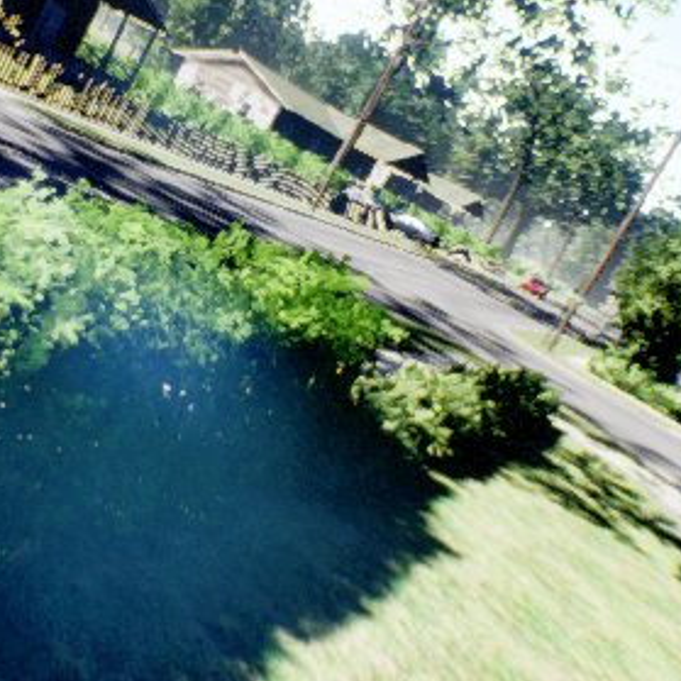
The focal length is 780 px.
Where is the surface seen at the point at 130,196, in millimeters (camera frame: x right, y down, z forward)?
(-4461, -3048, 15911)

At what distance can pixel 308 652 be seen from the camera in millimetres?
5172

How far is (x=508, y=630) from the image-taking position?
7185 millimetres

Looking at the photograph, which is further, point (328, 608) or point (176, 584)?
point (328, 608)

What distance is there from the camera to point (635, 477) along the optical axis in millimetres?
16467

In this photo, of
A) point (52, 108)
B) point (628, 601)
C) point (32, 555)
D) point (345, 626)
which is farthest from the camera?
point (52, 108)

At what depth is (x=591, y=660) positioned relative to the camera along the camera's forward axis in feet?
25.1

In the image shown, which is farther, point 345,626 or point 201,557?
point 345,626

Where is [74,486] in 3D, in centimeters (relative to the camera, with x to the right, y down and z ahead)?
(-131, 71, 381)

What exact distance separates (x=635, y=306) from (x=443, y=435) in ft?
75.7

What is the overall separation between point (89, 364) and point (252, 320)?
4.52 ft

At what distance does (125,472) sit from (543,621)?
16.1 ft

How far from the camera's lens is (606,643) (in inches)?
322

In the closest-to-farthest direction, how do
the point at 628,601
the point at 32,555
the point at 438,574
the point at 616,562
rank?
the point at 32,555, the point at 438,574, the point at 628,601, the point at 616,562

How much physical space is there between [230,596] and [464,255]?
2531 inches

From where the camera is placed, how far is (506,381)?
13.0 m

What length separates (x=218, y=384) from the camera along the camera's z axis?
477 centimetres

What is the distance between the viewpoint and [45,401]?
333 cm

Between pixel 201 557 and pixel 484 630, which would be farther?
pixel 484 630

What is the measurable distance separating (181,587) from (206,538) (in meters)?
0.68

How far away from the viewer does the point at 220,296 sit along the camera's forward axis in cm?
461

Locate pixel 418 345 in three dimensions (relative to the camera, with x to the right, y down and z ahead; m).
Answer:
(1.49, 0.00, 17.16)

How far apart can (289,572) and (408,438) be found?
10.00 feet
